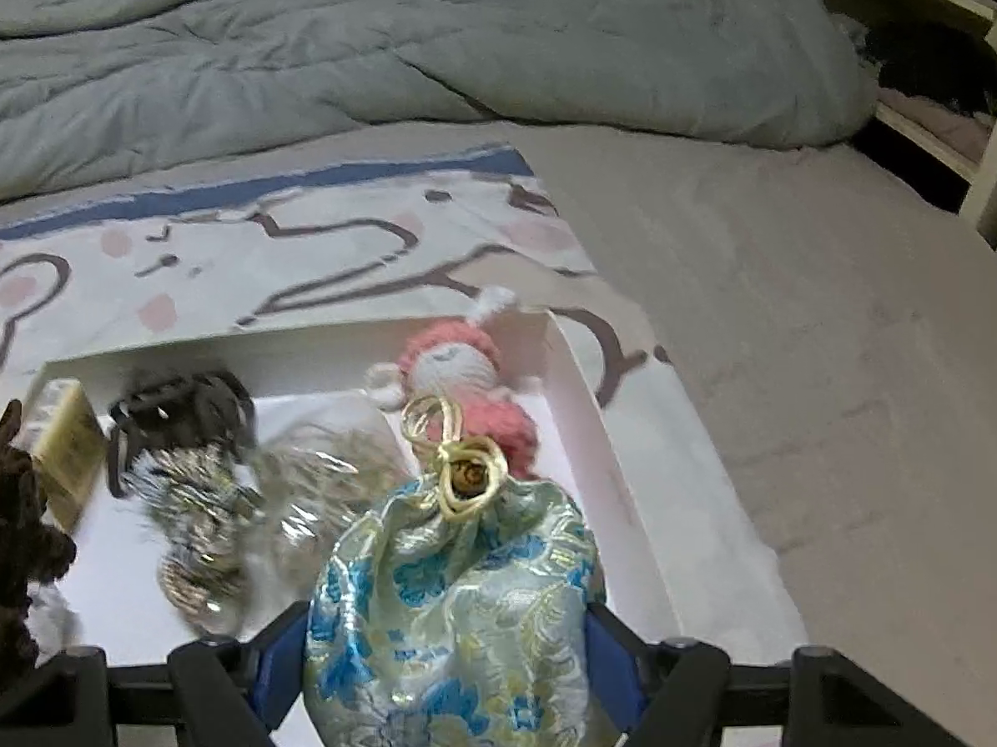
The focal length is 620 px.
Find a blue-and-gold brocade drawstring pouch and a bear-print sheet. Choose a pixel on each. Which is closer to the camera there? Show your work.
Blue-and-gold brocade drawstring pouch: at (447, 605), depth ~ 12.4 cm
Bear-print sheet: at (132, 289), depth ~ 43.5 cm
Comparison: 12.4 < 43.5
Answer: blue-and-gold brocade drawstring pouch
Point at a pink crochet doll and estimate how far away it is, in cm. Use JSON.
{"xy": [451, 358], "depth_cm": 30.9}
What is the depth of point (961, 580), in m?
0.298
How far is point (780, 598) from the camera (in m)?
0.255
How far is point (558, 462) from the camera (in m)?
0.334
